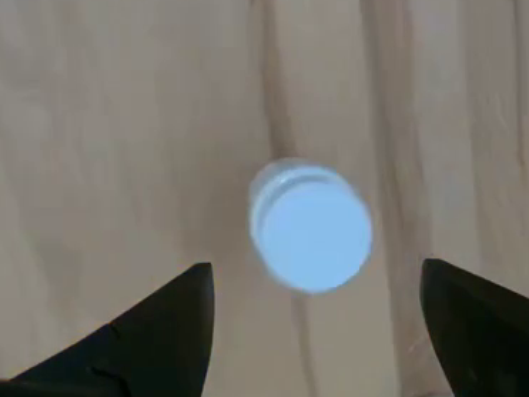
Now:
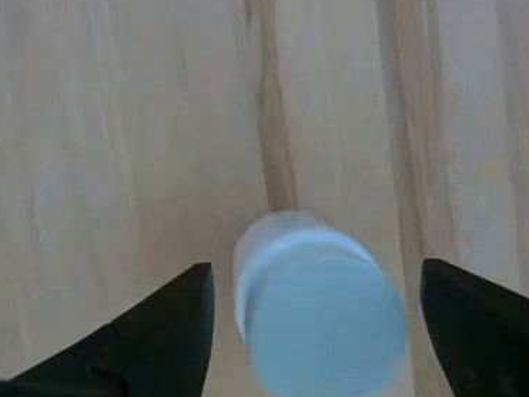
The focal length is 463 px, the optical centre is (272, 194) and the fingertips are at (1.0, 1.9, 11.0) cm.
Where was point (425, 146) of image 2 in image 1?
[399, 108]
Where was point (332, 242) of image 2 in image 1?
[322, 175]
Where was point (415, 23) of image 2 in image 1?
[389, 0]
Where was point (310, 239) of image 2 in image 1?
[304, 173]
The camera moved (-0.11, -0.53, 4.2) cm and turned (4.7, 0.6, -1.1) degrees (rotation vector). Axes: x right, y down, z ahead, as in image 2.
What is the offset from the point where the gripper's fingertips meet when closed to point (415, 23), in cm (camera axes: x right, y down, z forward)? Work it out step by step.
Same point in image 1: (389, 0)
Lens distortion: small
With the camera's turn undone = (389, 0) rotated by (-4.7, -0.6, 1.1) degrees = (384, 46)
Disparity in x = 384 - 415 = -31 px
Pixels from centre = 384 - 272 = 112 px
Depth = (focal length * move right - pixels from centre * move ahead) / disparity = (463 * (-0.11) - 112 * 4.2) / (-31) = (-50.93 - 470.4) / (-31) = -521.33 / (-31) = 16.8 cm
Right of the camera = (x - centre x) * depth / focal length = (415 - 272) * 16.8 / 463 = 5.2 cm
Down from the camera = (y - centre y) * depth / focal length = (23 - 194) * 16.8 / 463 = -6.2 cm
From the fingertips = (right, down, depth) - fingertips = (5.2, -6.2, 16.8) - (1.0, 1.9, 11.0) = (4.2, -8.1, 5.8) cm
If I closed now, would that point be between the fingertips? no
